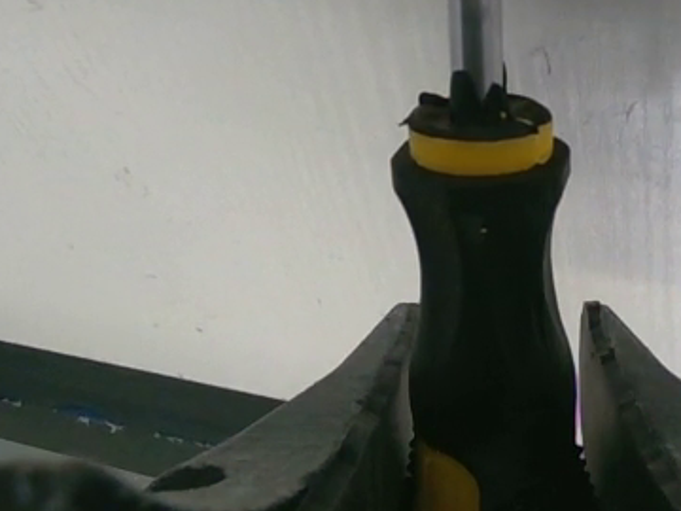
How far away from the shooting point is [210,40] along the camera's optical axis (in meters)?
0.181

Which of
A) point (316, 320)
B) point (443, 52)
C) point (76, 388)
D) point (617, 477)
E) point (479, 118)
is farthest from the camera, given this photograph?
point (76, 388)

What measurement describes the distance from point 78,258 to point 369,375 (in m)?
0.203

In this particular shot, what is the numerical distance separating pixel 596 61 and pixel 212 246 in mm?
140

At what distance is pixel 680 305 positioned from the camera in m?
0.187

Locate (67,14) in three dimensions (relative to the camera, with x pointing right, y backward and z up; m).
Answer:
(-0.060, -0.193, 0.054)

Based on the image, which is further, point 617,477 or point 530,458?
point 530,458

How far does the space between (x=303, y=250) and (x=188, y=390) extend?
0.459 ft

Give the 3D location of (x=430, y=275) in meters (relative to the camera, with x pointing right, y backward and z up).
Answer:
(0.012, -0.109, -0.002)

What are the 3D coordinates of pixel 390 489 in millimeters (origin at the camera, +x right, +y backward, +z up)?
(5, -84, -23)

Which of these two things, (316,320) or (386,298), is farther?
(316,320)

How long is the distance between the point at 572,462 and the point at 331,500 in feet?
0.188

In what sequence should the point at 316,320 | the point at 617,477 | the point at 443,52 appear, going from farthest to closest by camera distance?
the point at 316,320, the point at 443,52, the point at 617,477

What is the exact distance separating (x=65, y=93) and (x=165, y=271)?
73mm

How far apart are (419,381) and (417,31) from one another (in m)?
0.075

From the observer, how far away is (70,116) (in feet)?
0.737

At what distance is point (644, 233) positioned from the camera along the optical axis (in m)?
0.172

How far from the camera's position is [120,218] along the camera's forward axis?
0.843ft

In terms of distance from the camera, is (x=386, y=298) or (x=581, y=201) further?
(x=386, y=298)

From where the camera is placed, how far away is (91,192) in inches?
9.88

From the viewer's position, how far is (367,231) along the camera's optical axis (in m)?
0.213

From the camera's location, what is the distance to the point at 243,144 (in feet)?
0.672

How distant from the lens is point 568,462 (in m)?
0.111
